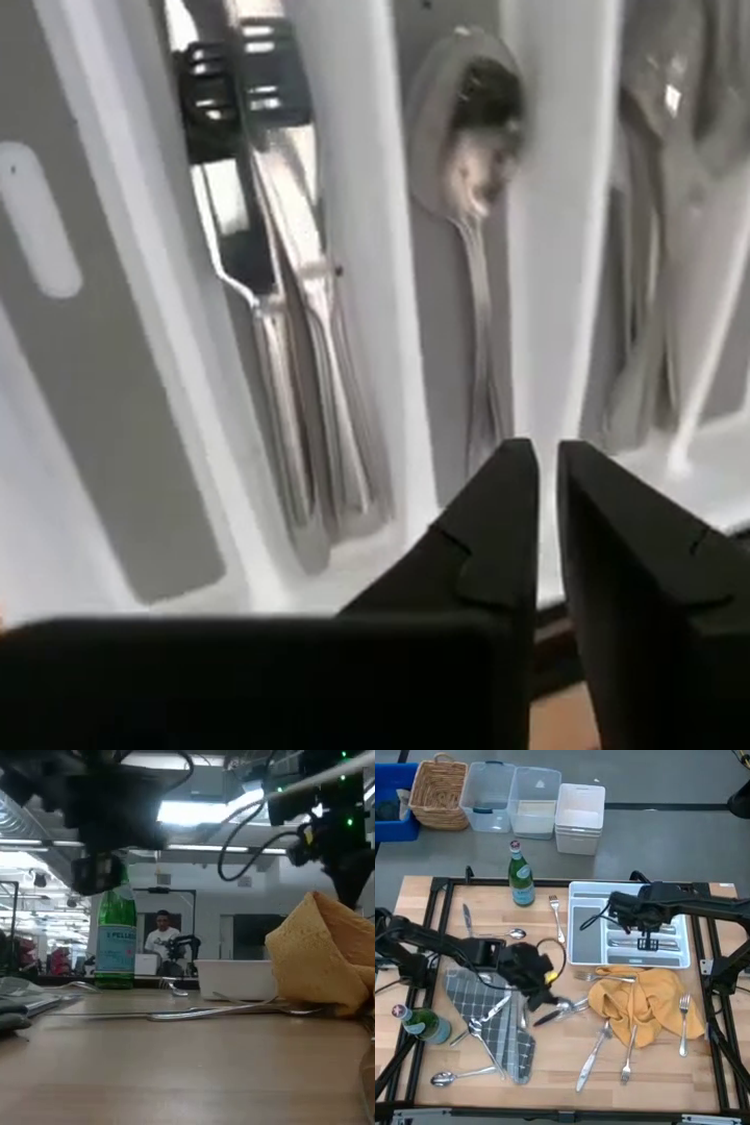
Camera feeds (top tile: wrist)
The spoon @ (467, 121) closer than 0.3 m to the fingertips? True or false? True
